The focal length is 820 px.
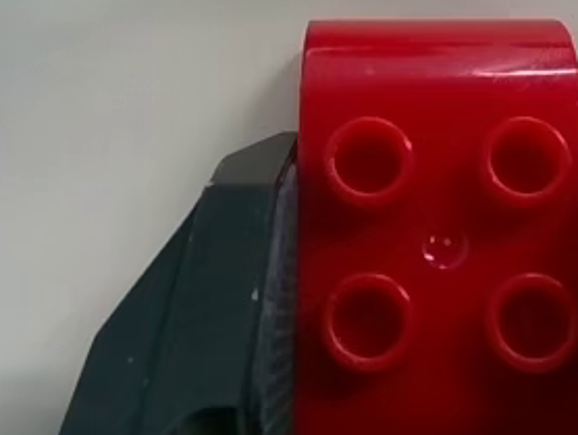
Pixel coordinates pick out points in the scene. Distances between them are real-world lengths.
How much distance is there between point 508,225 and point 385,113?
0.061 feet

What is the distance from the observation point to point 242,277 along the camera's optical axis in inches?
2.82

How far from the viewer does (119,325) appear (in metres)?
0.07

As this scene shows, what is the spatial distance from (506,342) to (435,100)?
2.8 cm

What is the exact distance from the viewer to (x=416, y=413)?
0.282 feet

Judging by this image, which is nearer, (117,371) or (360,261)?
(117,371)

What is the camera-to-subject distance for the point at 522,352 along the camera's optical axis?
84 millimetres

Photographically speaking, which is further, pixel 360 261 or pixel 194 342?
pixel 360 261

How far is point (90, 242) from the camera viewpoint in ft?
0.36

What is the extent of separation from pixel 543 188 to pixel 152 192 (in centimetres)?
4.8

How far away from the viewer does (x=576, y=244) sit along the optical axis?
8.5 centimetres

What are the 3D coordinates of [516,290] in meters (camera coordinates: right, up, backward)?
(0.023, -0.007, -0.084)

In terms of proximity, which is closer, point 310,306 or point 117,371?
point 117,371

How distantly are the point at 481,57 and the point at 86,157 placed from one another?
0.05 m

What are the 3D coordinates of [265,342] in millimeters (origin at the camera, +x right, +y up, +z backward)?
(-2, -10, -70)

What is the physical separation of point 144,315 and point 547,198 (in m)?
0.04

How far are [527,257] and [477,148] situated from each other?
0.01 meters

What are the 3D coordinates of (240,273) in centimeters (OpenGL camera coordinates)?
(-0.4, -0.5, -7.2)

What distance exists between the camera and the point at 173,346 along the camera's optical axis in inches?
2.68

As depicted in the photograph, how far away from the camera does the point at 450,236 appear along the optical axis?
0.286ft

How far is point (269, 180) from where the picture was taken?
3.33 inches
